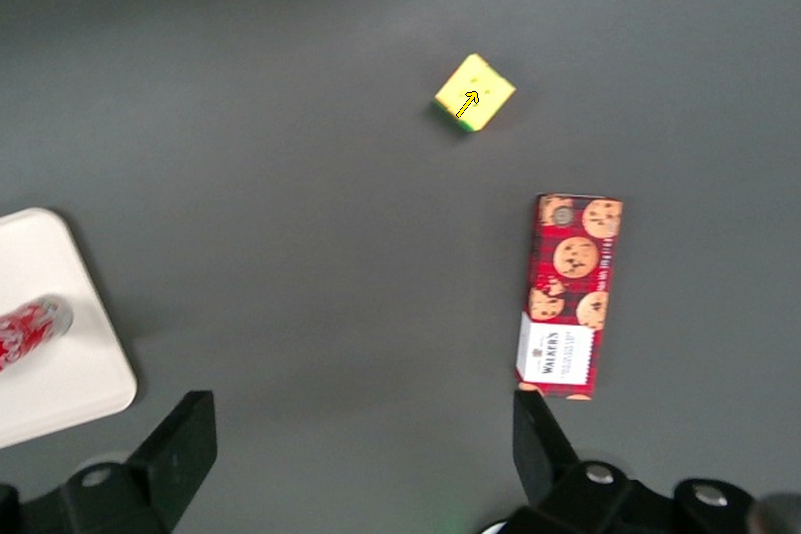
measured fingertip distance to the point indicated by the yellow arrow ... 0.42 m
